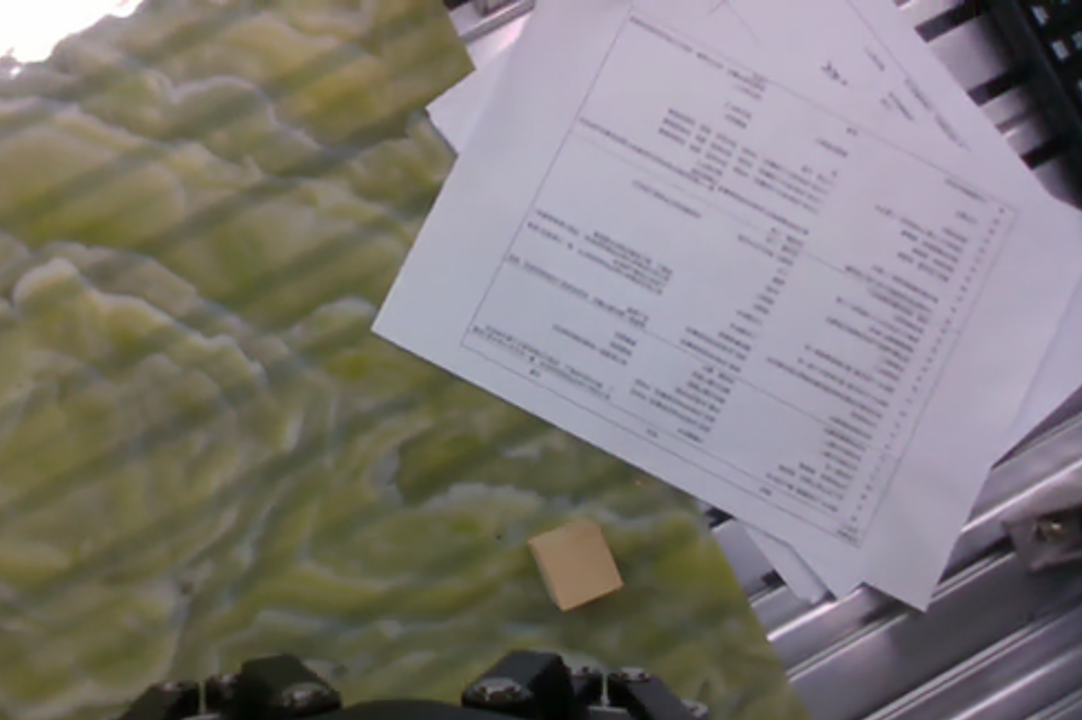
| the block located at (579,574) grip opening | 3.4 centimeters. |
